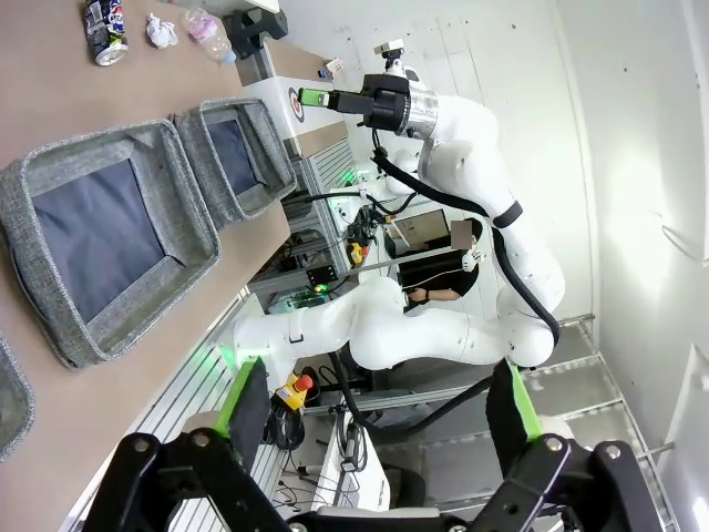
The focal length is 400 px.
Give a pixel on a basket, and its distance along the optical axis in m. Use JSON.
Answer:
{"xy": [45, 177], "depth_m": 0.345}

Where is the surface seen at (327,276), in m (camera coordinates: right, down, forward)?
(-0.161, 0.020, 2.085)

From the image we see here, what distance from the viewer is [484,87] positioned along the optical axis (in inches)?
118.19

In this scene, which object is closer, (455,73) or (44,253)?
(44,253)

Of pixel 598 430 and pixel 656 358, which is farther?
pixel 598 430

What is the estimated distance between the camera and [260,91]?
161.5 centimetres

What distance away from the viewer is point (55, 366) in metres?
0.333

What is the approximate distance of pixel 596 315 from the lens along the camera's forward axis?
3532mm

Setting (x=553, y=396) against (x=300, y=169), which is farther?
(x=553, y=396)

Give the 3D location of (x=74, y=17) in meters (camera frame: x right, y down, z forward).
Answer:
(-0.403, -0.363, 0.381)

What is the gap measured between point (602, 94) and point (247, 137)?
2.806 metres

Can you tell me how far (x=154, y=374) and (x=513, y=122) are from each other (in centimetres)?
336.2

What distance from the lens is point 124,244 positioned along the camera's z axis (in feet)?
1.536

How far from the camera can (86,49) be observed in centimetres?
41.2

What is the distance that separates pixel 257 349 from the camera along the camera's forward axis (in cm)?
88.7

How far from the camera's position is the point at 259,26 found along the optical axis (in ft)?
9.162

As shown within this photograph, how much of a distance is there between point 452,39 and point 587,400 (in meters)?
3.246

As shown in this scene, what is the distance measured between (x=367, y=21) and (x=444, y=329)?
10.041ft
